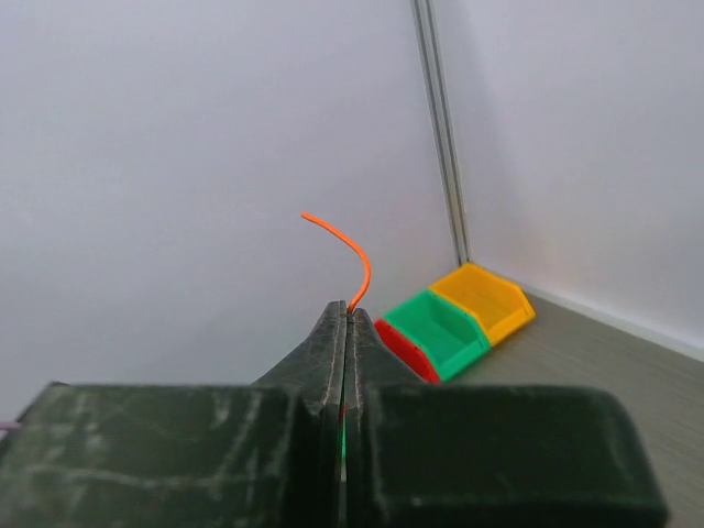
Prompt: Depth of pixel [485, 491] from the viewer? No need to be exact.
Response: 30 mm

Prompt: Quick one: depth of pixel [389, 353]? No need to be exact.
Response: 101 mm

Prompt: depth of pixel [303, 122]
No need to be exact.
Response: 751 mm

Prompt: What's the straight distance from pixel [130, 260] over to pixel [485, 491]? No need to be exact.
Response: 727 mm

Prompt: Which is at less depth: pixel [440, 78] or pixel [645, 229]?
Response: pixel [645, 229]

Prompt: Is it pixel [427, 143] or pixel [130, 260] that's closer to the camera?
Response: pixel [130, 260]

